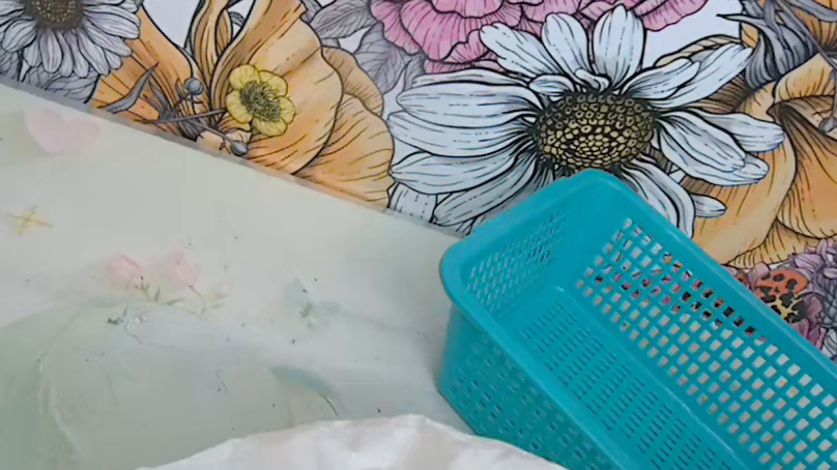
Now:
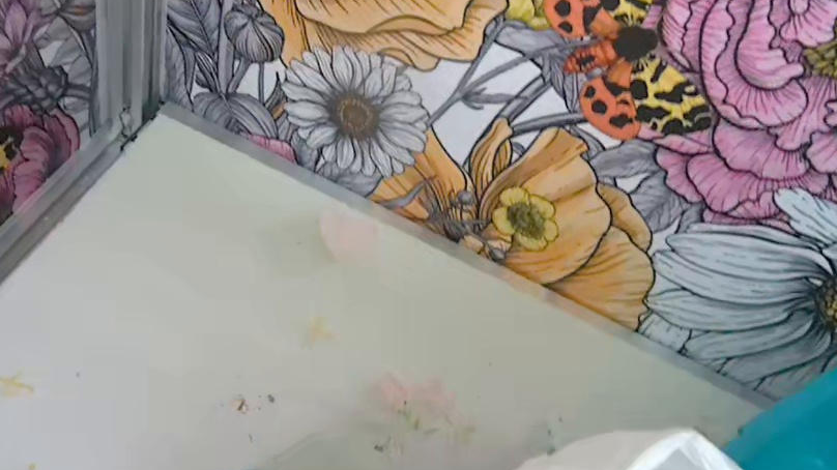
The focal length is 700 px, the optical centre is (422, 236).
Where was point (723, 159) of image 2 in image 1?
[430, 3]
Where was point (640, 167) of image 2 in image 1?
[358, 22]
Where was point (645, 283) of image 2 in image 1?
[386, 151]
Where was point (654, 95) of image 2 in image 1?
out of view
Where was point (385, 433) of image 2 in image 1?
[120, 308]
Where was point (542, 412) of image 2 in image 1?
[296, 275]
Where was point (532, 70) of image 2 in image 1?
out of view
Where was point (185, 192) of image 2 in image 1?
out of view
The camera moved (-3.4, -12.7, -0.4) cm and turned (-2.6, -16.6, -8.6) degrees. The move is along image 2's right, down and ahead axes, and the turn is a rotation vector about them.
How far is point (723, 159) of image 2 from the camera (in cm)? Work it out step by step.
Same point in image 1: (430, 3)
Lens distortion: small, but non-square pixels can throw off triangulation
Depth ≈ 51.1 cm
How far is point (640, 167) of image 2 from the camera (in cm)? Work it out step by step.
Same point in image 1: (358, 22)
Lens distortion: small, but non-square pixels can throw off triangulation
Depth ≈ 53.6 cm
